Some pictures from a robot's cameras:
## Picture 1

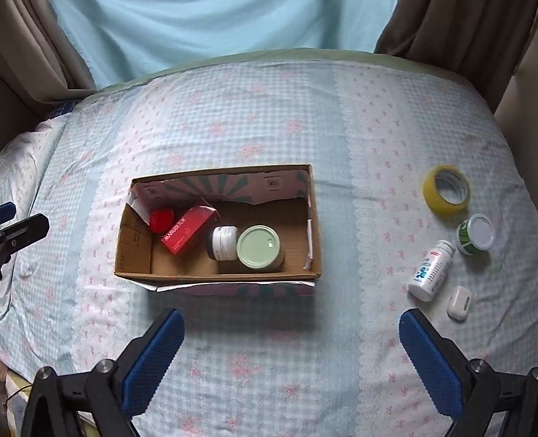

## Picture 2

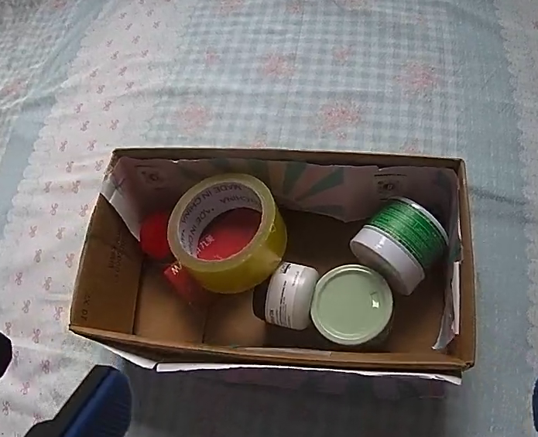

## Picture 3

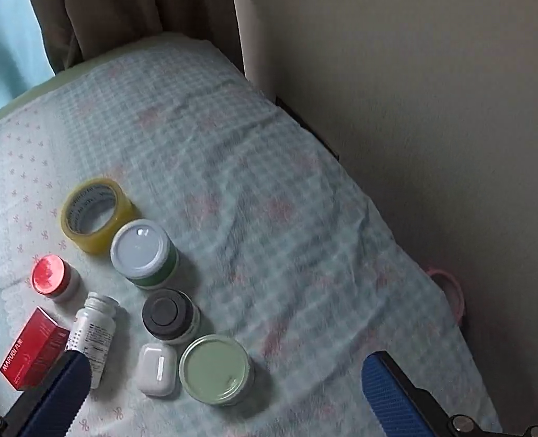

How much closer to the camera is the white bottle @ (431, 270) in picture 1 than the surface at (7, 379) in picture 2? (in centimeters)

12.1 cm

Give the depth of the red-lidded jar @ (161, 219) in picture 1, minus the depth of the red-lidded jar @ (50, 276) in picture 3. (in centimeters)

11.0 cm

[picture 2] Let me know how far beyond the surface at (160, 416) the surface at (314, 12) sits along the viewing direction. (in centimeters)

~17.9 cm

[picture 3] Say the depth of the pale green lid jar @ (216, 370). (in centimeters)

~27.5 cm

